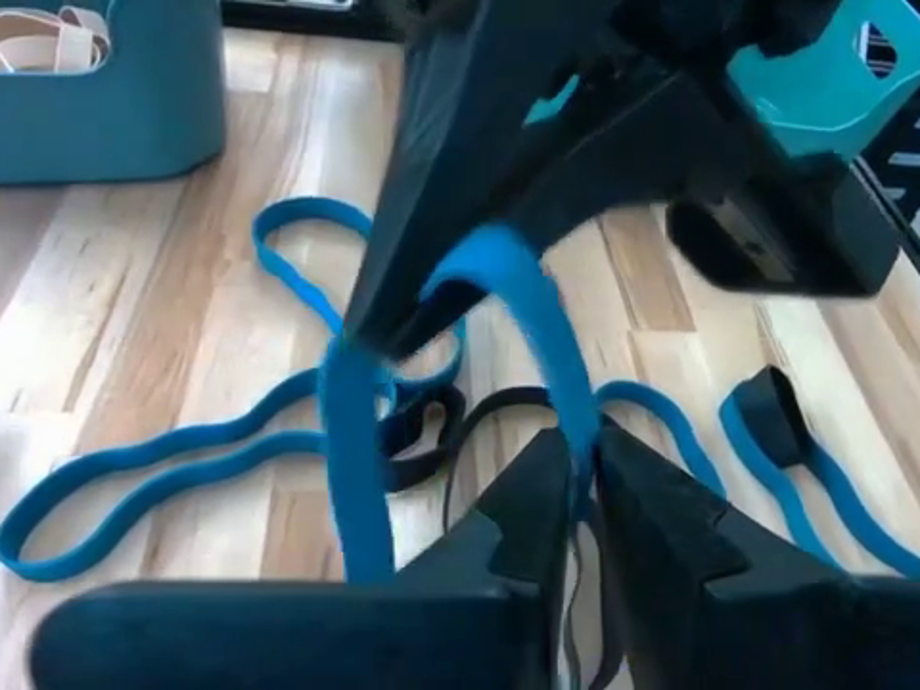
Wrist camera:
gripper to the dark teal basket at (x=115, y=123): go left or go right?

Left.

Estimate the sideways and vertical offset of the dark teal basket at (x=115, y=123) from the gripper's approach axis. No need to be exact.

Left 23 cm; up 6 cm.

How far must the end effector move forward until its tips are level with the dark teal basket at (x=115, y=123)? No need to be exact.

24 cm.

